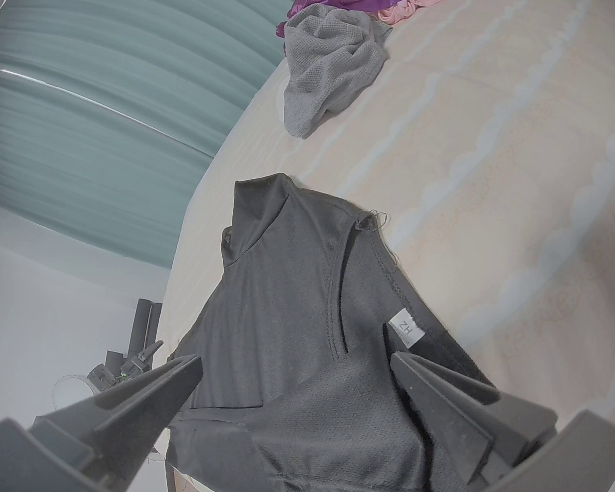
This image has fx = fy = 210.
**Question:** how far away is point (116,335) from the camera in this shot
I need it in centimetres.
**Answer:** Maybe 154.9cm.

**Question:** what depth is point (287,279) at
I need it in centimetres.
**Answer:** It's roughly 20.7cm from the lens.

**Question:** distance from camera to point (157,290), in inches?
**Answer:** Estimated at 81.2in.

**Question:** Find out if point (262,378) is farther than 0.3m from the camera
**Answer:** No

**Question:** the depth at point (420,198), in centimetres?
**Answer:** Looks like 13.6cm.

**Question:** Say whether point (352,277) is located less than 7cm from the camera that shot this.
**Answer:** No

